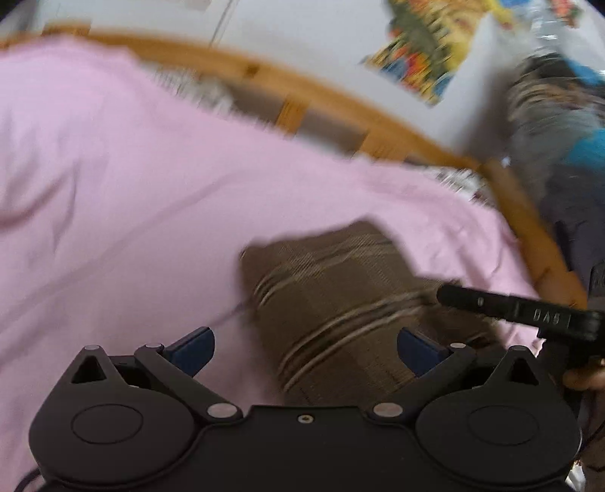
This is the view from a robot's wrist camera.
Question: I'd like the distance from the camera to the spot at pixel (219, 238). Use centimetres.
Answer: Around 30.6 cm.

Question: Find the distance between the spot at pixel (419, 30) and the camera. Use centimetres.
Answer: Around 45.4 cm.

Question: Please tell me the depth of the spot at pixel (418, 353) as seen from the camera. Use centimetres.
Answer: Around 11.7 cm.

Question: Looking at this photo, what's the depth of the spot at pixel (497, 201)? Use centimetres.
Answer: Around 61.9 cm.

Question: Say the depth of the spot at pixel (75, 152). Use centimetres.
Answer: Around 21.5 cm.

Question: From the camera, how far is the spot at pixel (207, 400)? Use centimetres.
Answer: Around 6.3 cm.

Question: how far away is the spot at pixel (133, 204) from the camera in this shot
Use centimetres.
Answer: Around 27.0 cm.

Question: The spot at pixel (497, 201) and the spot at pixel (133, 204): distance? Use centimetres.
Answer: Around 78.7 cm.

